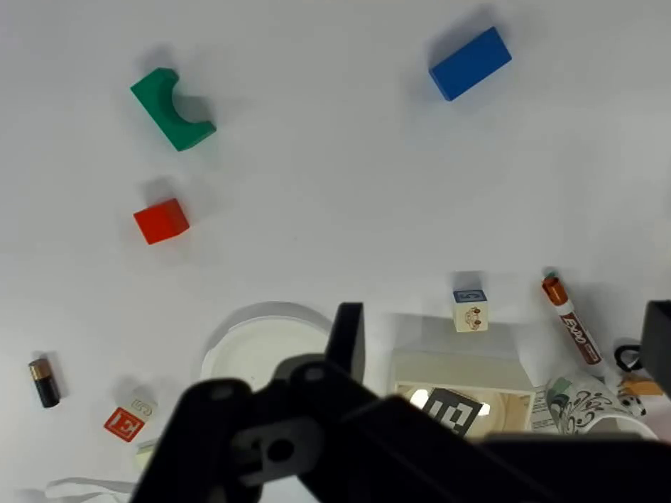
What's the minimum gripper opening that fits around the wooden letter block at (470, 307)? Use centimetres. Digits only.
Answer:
3.2
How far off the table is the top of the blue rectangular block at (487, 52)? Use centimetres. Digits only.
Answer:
2.5
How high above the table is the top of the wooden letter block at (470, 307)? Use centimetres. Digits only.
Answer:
3.0
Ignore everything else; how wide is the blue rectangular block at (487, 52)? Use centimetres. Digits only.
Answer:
3.0
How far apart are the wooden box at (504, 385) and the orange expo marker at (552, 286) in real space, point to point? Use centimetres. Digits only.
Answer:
10.4
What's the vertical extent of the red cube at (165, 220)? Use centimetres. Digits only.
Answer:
2.9
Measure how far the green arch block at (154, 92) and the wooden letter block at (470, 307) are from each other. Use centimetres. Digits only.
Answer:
32.5
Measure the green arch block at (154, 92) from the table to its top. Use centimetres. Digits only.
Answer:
3.4
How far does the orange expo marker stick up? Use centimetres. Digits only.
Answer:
2.0
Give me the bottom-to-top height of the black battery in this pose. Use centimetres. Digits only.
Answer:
1.5
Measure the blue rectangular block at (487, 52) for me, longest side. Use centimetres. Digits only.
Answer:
6.2
